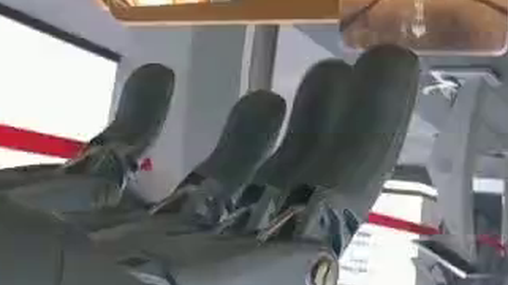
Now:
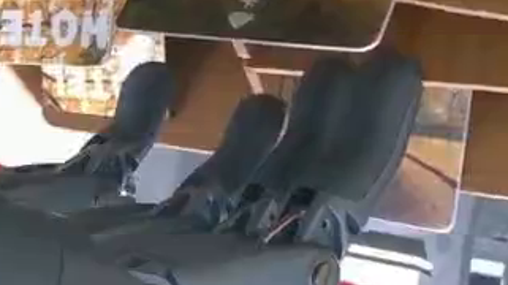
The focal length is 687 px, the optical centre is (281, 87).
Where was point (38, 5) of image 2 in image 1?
out of view
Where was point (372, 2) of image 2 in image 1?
out of view
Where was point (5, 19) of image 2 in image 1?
out of view
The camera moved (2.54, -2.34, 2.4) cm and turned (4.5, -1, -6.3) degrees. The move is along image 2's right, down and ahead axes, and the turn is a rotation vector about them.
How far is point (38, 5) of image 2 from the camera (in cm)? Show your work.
Match in image 1: out of view, so can't triangulate
Estimated depth ~ 18.6 cm
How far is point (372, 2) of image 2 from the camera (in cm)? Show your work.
Match in image 1: out of view, so can't triangulate
Estimated depth ~ 11.6 cm
